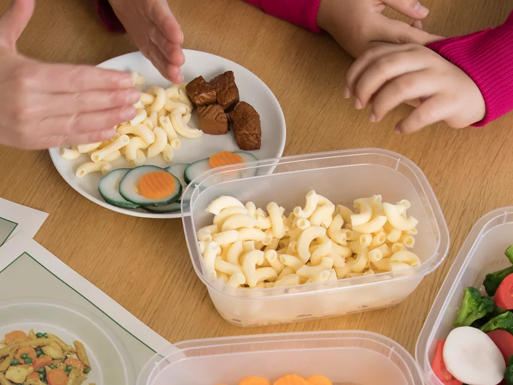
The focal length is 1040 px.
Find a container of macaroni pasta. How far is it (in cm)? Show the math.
Position in the image: (313, 236)
Endpoints: (189, 248), (445, 224)
Size in pixels = sqrt((445 - 189)^2 + (248 - 224)^2) = 257 px
Actual size ≈ 17.5 cm
Depth = focal length * actual size / size in pixels = 1040 * 17.5 / 257 = 70.8 cm
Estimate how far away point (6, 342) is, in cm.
70.4
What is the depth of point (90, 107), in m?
0.726
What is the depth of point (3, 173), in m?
0.793
